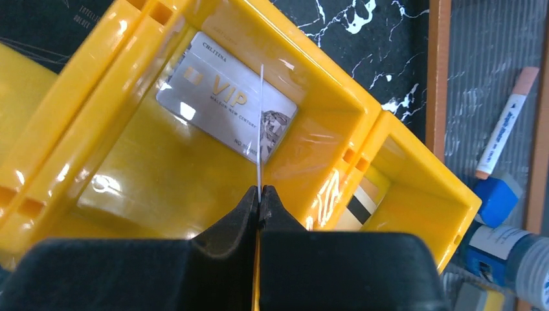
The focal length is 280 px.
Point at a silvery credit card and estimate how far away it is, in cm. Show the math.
Pixel: (208, 93)
Opposite edges: (176, 65), (282, 135)
Apparent size = √((282 − 176)² + (135 − 65)²) = 127 px
Real size ≈ 8.6 cm
Depth = focal length × real size ÷ apparent size = 280 × 8.6 ÷ 127 = 19.0 cm
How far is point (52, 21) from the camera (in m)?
0.156
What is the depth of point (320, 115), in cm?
18.8
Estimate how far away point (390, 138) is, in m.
0.173
